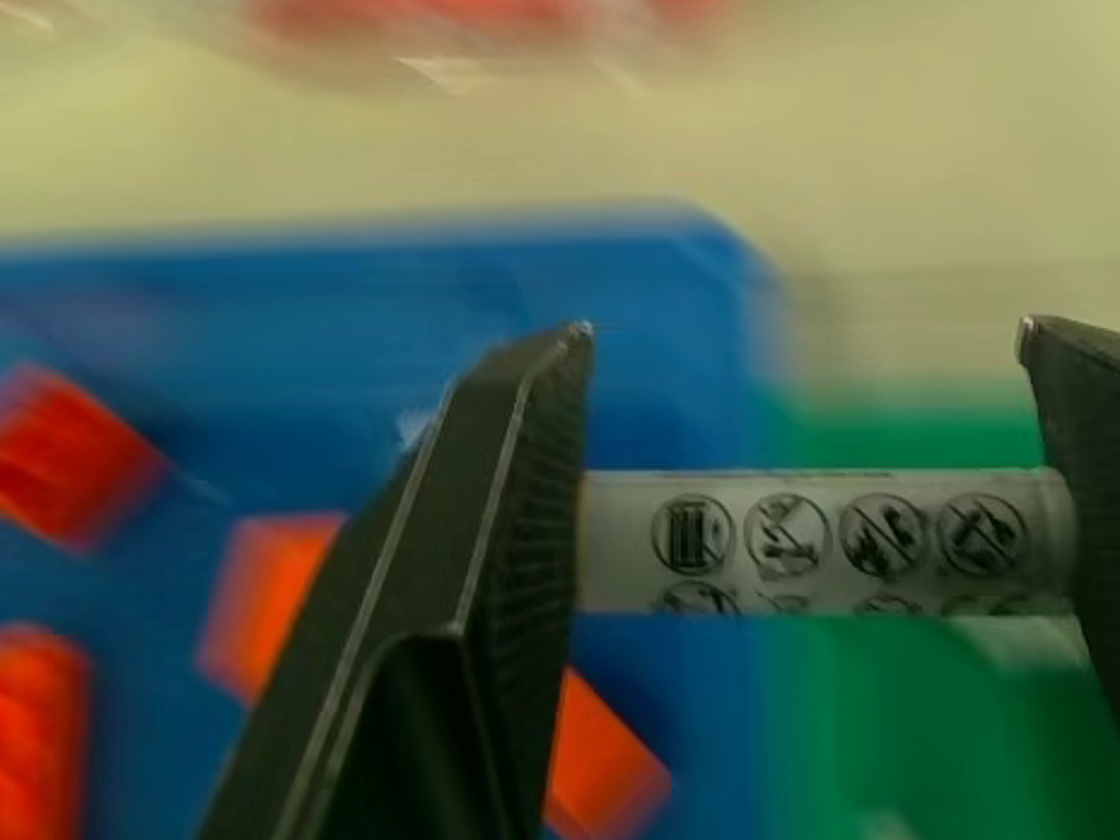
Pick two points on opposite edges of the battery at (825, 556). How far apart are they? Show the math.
Actual size ~ 1.3 cm
Edge pixels: (825, 471), (825, 614)
Size in pixels = 614 - 471 = 143 px
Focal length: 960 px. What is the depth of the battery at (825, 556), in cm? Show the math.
Distance from the camera = focal length * actual size / size in pixels = 960 * 1.3 / 143 = 8.7 cm
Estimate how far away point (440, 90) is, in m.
0.297
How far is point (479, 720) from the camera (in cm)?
6.1
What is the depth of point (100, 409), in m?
0.240
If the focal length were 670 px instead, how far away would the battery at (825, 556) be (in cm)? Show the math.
Distance from the camera = focal length * actual size / size in pixels = 670 * 1.3 / 143 = 6.1 cm
